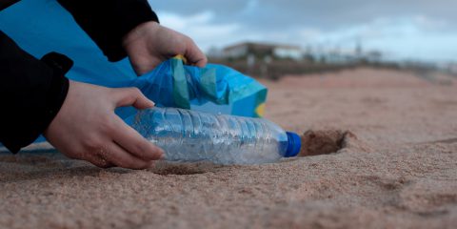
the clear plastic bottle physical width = 74 millimeters
